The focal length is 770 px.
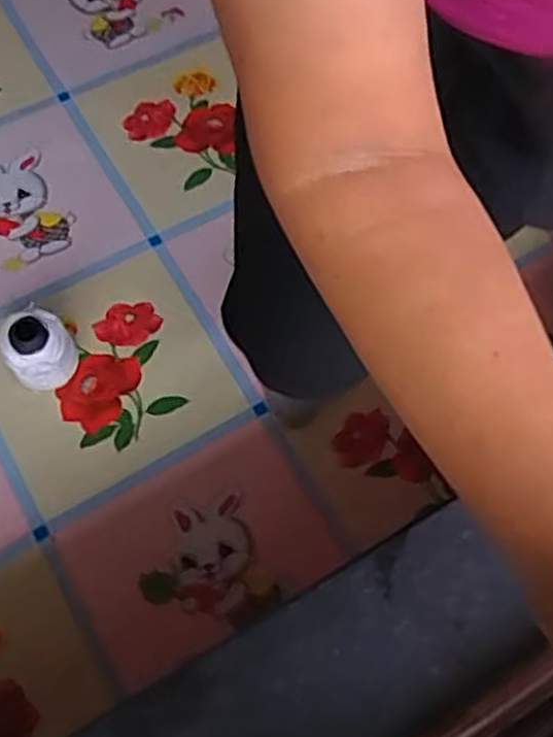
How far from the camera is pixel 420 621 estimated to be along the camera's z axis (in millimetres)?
563

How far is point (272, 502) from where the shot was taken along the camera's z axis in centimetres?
88.6

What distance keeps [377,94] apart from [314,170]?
0.039 meters

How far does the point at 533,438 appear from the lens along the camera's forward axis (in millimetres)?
289

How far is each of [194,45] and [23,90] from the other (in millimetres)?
245

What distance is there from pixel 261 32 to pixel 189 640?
2.264ft

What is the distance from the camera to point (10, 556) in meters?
0.857

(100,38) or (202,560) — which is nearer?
(202,560)

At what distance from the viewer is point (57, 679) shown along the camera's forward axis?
0.802 meters

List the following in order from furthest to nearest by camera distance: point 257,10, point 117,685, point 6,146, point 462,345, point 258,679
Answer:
point 6,146
point 117,685
point 258,679
point 462,345
point 257,10

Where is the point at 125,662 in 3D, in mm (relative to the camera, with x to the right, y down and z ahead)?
(-155, 302, 814)

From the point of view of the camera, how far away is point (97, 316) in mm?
959

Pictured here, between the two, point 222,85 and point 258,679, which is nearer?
point 258,679

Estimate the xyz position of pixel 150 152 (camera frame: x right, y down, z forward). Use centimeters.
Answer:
(-16.9, -29.3, 103.5)

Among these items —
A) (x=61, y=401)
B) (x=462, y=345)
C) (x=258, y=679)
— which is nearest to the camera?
(x=462, y=345)

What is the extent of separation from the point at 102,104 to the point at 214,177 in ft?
0.628

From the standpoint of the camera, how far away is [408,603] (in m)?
0.568

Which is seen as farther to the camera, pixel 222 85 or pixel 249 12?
pixel 222 85

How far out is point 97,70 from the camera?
1067 millimetres

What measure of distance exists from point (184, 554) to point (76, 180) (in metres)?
0.509

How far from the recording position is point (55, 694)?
79.8 cm

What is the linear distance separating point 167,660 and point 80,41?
0.816m

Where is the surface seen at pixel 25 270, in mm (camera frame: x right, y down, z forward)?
(-318, -125, 986)
